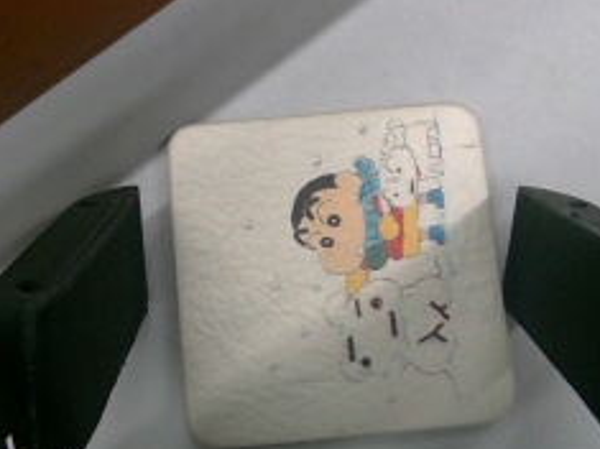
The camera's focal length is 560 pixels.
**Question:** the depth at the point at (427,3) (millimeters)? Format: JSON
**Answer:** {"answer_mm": 110}

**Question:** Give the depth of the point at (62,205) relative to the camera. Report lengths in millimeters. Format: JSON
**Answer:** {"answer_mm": 103}

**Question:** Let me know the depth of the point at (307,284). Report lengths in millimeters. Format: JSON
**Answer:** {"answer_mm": 98}

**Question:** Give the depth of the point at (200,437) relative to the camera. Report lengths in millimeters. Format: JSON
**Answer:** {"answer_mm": 96}

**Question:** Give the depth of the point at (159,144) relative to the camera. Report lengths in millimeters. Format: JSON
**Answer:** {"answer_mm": 105}

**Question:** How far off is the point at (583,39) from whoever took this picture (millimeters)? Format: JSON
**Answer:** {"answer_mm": 111}

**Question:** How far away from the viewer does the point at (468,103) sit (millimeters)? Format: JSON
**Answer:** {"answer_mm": 109}

